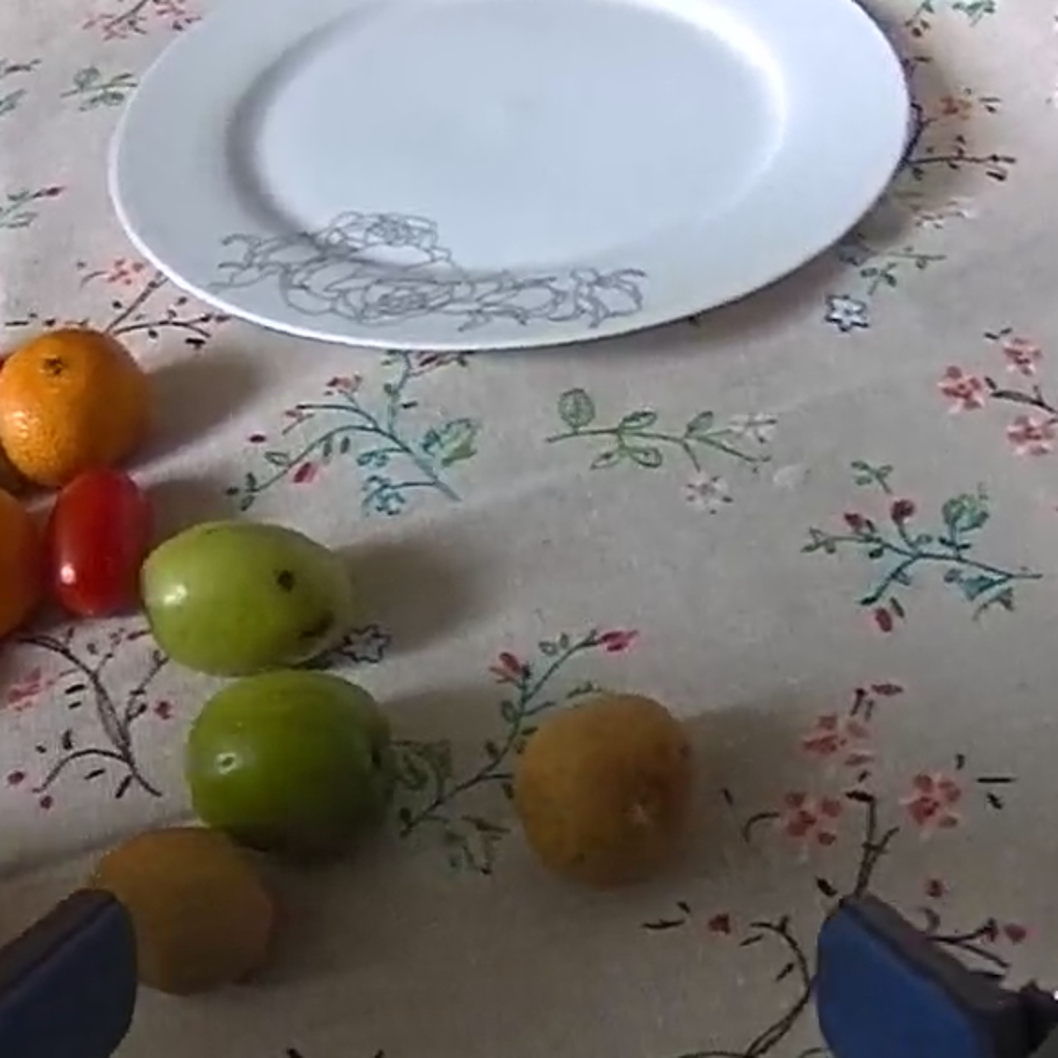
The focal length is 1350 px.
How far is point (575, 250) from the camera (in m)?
0.301
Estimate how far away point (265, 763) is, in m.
0.204
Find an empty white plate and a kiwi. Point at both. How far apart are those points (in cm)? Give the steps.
Empty white plate: pixel (509, 124), depth ≈ 33.6 cm
Kiwi: pixel (187, 908), depth ≈ 19.3 cm
Gap in the image plane ≈ 17.7 cm
Depth gap = 33.6 - 19.3 = 14.3 cm
Total distance = √(gap in the image plane² + depth gap²) = √(17.7² + 14.3²) = 22.8 cm
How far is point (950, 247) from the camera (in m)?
0.287
